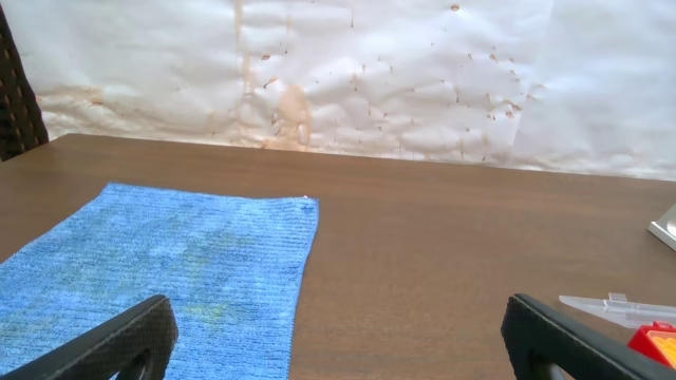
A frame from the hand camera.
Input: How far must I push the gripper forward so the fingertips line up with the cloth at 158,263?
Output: 19.7 centimetres.
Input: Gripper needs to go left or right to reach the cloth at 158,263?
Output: Left.
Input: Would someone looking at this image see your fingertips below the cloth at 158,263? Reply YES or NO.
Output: YES.
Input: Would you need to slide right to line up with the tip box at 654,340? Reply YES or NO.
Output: YES.
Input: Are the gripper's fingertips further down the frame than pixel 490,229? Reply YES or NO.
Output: YES.
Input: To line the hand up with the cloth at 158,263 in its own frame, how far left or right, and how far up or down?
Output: Left: 19.0 centimetres, down: 14.8 centimetres.
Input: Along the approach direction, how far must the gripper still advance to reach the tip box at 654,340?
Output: 14.0 centimetres.
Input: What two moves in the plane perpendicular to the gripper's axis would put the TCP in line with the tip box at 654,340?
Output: Right: 25.4 centimetres, down: 15.8 centimetres.
